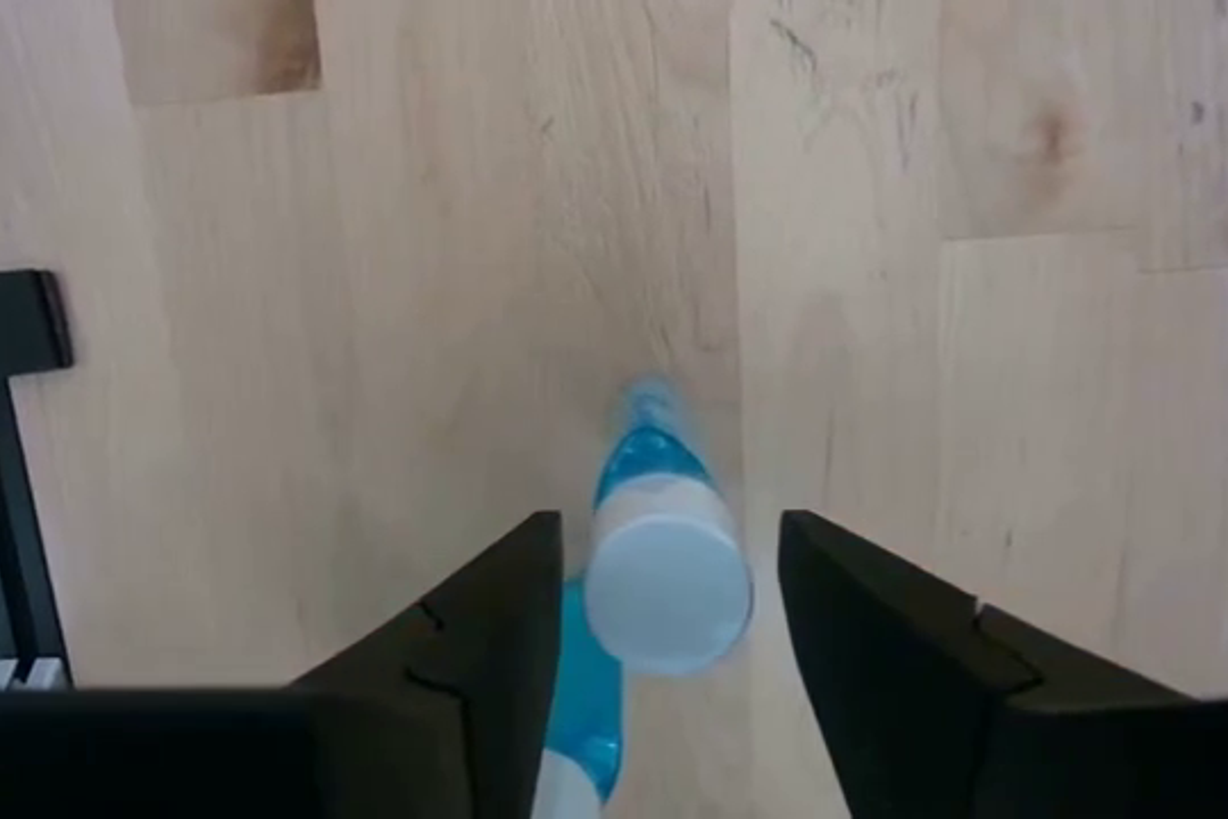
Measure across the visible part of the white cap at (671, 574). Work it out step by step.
Physical size ≈ 2.1 cm
Edge pixels: (587, 574), (749, 574)
Size in the image = 749 - 587 = 162 px
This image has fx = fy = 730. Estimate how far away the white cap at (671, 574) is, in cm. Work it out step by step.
Distance = focal length × physical size / size in the image = 730 × 2.1 / 162 = 9.5 cm
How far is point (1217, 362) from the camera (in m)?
0.176
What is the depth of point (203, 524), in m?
0.195
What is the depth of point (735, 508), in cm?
18.8
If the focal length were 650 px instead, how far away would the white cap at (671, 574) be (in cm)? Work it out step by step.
Distance = focal length × physical size / size in the image = 650 × 2.1 / 162 = 8.4 cm
